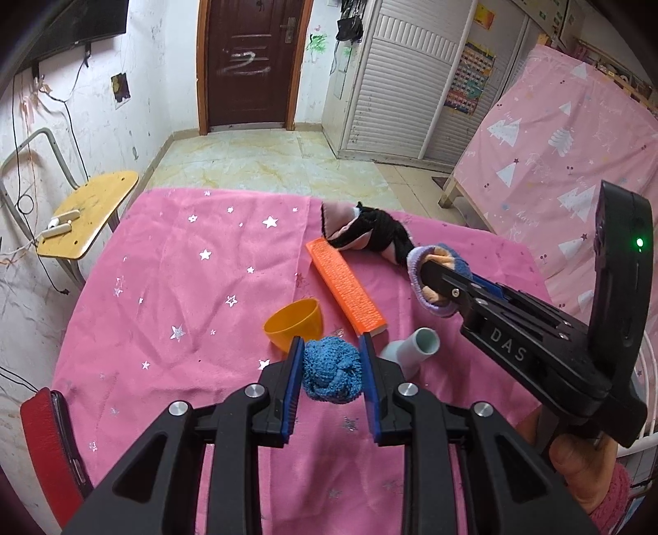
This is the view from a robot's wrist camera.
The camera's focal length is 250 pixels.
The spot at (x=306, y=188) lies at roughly one hundred fifty-three centimetres from the camera.
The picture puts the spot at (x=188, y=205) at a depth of twenty-four centimetres.
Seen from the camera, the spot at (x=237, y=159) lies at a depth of one hundred sixty-two centimetres.
